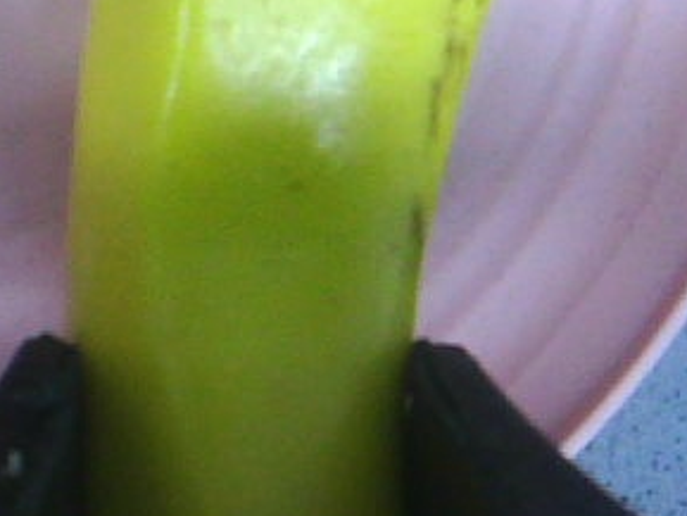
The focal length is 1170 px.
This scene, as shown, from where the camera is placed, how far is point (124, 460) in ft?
0.358

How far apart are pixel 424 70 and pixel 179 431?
0.040 meters

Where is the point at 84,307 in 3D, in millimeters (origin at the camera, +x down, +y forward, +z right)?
(5, 113, -25)

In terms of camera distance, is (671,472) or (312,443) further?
(671,472)

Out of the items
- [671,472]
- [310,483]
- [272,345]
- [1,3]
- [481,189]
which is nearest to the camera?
[310,483]

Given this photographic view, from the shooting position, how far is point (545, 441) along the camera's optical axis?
0.100 meters

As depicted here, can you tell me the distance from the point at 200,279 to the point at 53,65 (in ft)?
0.142

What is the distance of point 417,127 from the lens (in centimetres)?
11.0

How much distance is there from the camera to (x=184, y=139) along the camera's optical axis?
10.3cm

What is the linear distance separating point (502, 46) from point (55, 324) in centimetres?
7.1

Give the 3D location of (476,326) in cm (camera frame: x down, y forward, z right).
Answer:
(0.9, 16.3, 1.8)

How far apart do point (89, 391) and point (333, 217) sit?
29 mm

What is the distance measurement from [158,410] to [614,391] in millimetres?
74

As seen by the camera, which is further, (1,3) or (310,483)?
(1,3)

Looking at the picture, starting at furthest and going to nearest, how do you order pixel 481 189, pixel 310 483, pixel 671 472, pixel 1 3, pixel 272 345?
pixel 671 472, pixel 481 189, pixel 1 3, pixel 272 345, pixel 310 483

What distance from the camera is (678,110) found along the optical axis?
166mm

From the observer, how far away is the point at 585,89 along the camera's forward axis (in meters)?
0.167

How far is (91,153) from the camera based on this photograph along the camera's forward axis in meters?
0.110

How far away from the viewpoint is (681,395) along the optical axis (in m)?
0.204

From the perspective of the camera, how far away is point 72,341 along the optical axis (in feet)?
0.379

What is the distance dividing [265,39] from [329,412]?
3.3 cm

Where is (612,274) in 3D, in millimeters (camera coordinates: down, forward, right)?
(2, 165, 37)

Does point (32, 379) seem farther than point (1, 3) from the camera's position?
No
